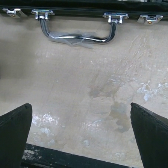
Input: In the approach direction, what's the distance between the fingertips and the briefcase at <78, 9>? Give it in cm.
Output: 13.9
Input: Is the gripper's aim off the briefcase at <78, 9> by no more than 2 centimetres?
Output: No
